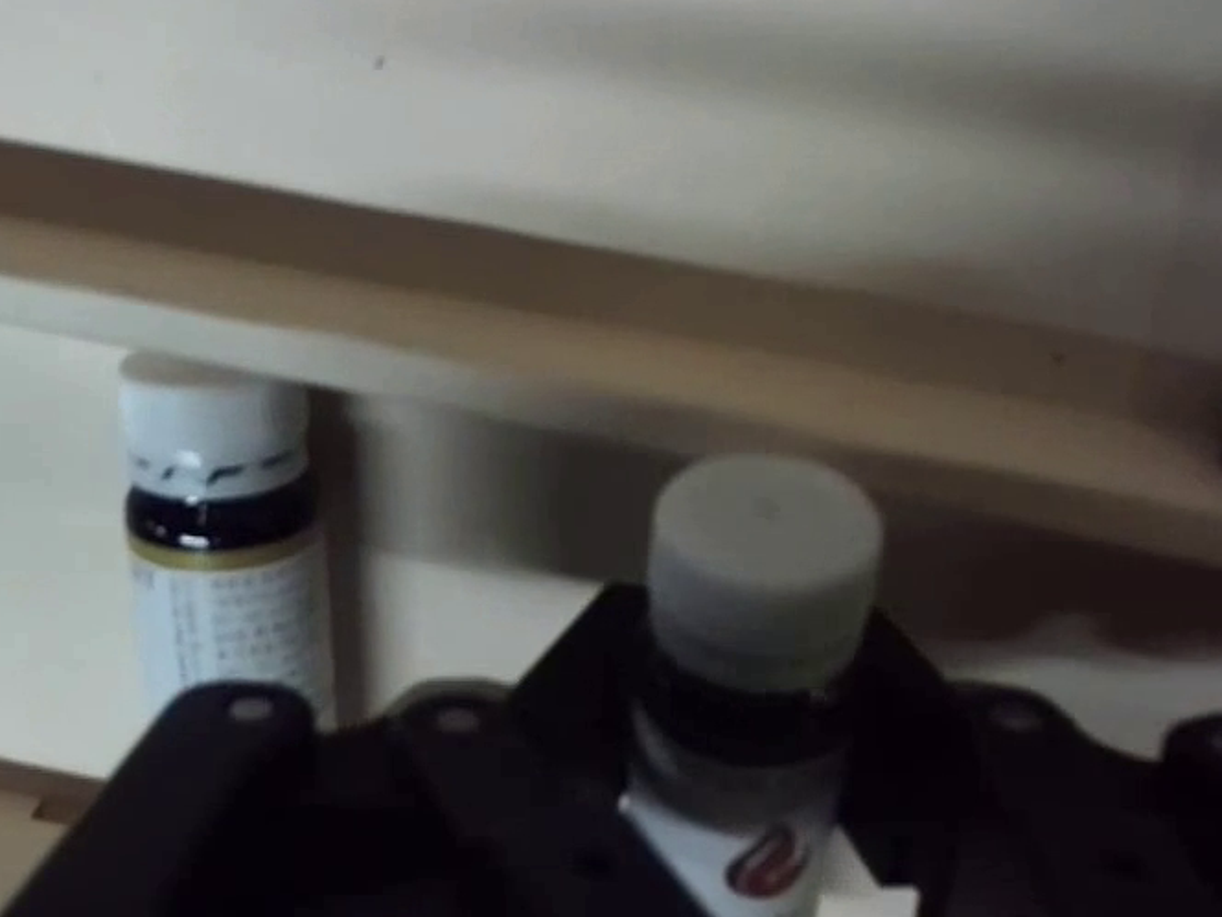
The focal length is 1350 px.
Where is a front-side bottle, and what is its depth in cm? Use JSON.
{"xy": [760, 518], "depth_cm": 13.1}
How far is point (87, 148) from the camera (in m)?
0.160
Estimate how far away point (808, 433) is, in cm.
14.0
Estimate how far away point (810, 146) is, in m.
0.147
